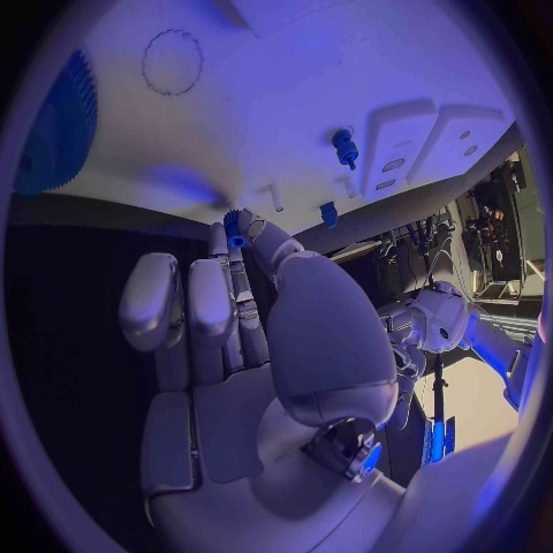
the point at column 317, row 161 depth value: 106 mm.
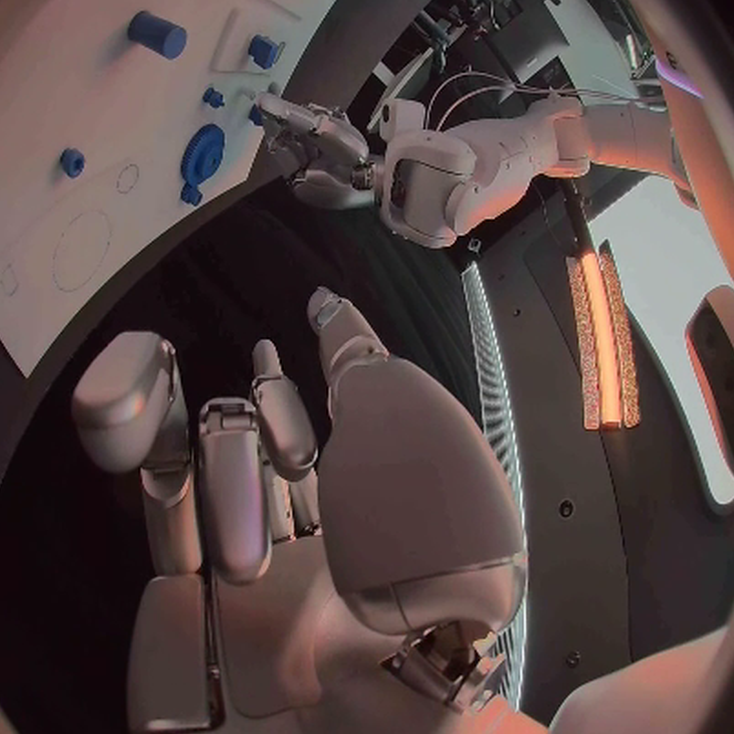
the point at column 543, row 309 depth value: 1663 mm.
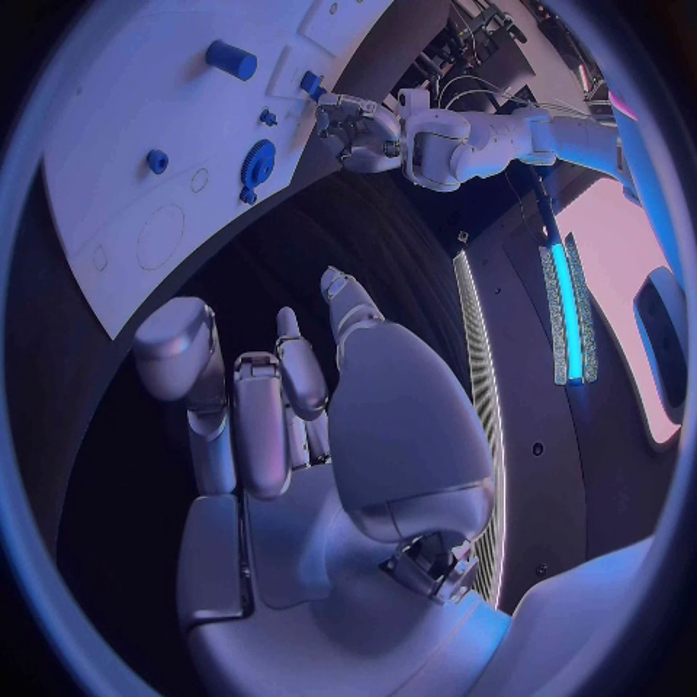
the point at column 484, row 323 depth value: 1582 mm.
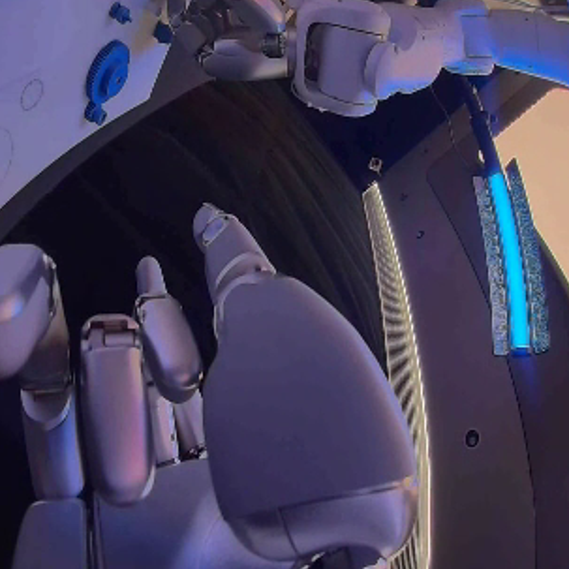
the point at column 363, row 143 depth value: 2713 mm.
